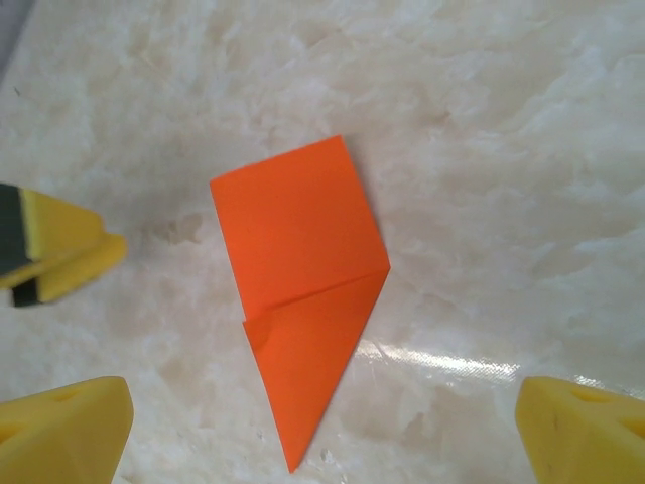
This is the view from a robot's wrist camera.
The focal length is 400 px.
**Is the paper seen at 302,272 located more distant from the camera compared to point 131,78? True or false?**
False

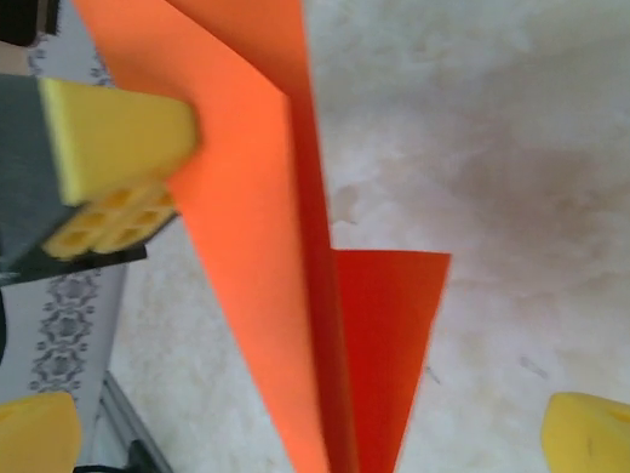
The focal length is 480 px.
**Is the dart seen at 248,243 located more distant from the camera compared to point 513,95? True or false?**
False

